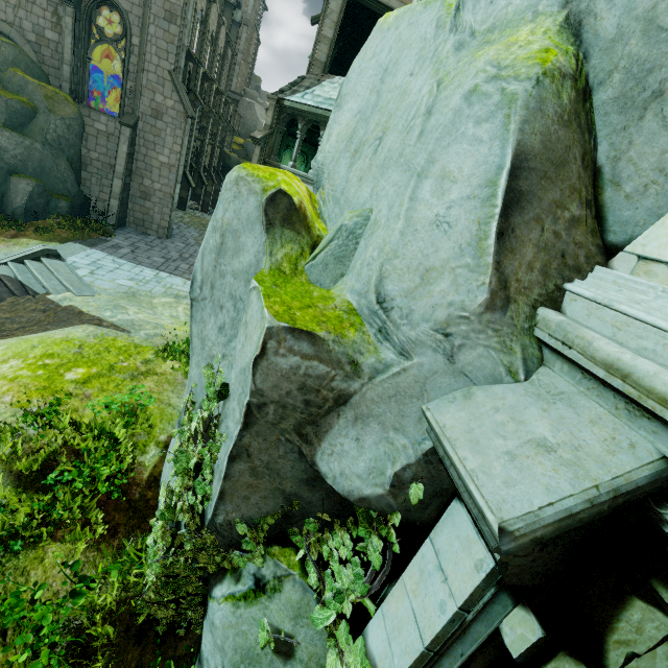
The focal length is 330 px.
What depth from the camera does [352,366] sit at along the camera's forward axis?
256cm

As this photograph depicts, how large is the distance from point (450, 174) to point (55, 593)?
6526mm

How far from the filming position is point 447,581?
2.20 metres

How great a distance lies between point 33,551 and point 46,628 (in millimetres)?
1150

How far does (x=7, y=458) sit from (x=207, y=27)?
156ft

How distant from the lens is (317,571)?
132 inches

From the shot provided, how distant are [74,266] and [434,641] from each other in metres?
17.5

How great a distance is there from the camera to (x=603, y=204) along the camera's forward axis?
229 centimetres

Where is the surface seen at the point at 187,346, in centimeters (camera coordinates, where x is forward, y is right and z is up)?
(1025, -450, -37)

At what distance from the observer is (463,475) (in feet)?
5.67

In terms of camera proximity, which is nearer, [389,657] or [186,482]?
[389,657]

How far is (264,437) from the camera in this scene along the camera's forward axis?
2.99 meters

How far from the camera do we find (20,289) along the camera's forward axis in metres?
12.1

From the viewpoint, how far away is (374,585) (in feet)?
9.39

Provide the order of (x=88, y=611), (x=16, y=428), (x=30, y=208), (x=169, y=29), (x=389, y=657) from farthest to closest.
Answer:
(x=169, y=29), (x=30, y=208), (x=16, y=428), (x=88, y=611), (x=389, y=657)

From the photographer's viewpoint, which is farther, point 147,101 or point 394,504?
point 147,101

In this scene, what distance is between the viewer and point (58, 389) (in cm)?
684

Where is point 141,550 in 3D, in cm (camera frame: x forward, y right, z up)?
(493, -284, -320)

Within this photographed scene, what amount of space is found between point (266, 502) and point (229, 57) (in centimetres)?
6576

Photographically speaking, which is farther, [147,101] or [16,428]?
[147,101]

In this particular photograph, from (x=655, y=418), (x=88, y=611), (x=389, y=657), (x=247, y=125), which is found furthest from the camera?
(x=247, y=125)

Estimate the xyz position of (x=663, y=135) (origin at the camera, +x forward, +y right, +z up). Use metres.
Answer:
(2.04, 2.01, 1.21)

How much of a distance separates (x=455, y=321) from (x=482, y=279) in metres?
0.31
